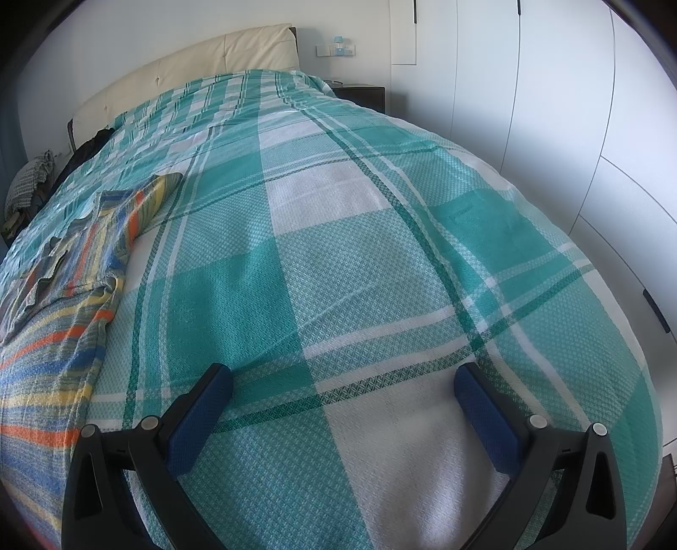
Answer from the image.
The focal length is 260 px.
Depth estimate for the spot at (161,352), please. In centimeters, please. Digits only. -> 10.8
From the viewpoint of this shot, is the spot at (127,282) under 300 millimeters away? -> Yes.
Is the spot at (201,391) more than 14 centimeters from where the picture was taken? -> No.
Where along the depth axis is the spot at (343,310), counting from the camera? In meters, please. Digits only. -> 0.117
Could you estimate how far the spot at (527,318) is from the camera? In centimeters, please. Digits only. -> 10.3
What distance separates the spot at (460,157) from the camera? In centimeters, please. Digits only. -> 21.0
